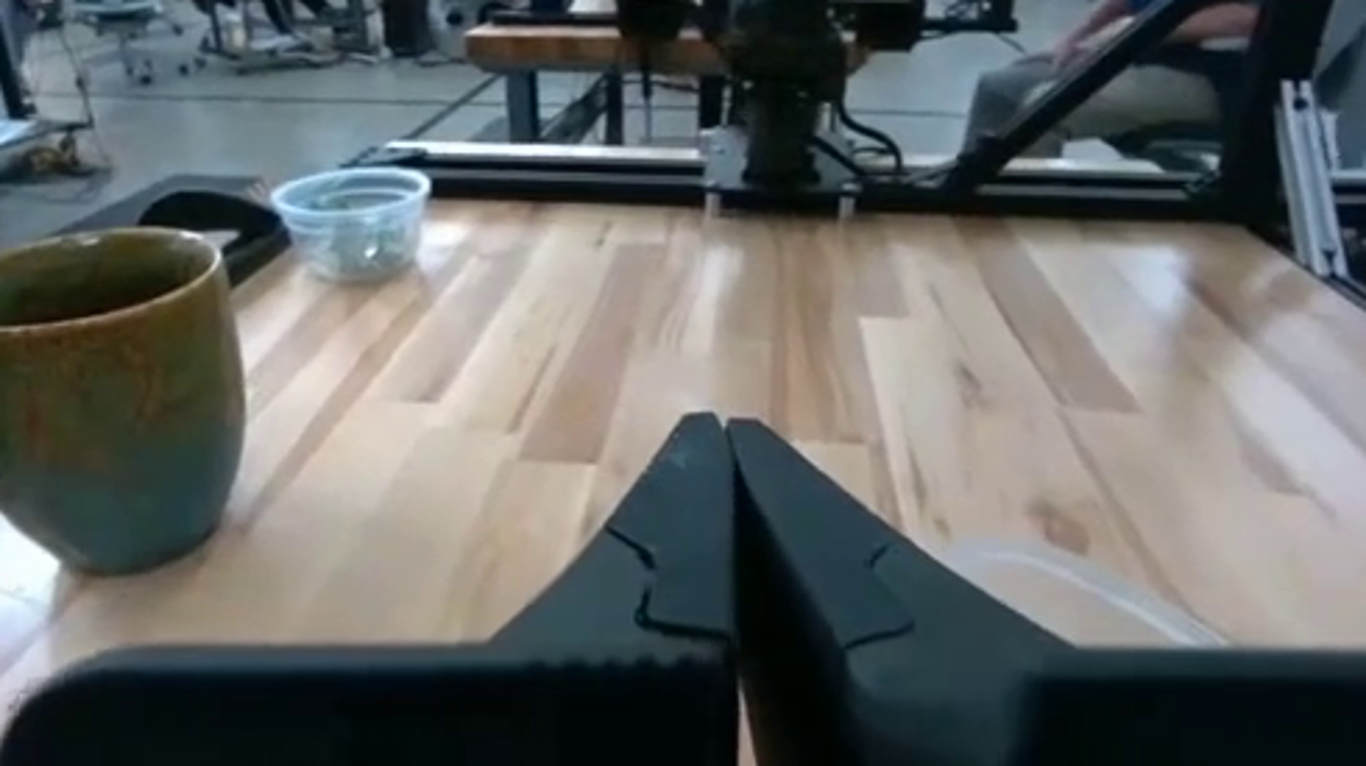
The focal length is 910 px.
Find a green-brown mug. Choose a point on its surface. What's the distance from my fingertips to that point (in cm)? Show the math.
Where the fingertips would meet: pixel (734, 468), depth ≈ 11.0 cm
Green-brown mug: pixel (76, 330), depth ≈ 28.5 cm
Forward = object depth − fingertip depth = 28.5 − 11.0 = 17.5 cm
Right of the fingertips ≈ -19.3 cm
Down from the fingertips ≈ -1.3 cm
Distance = √(forward² + right² + down²) = √(17.5² + (-19.3)² + (-1.3)²) = 26.1 cm
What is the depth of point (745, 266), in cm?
62.7
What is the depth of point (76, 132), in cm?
367.5
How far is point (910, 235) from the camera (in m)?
0.682
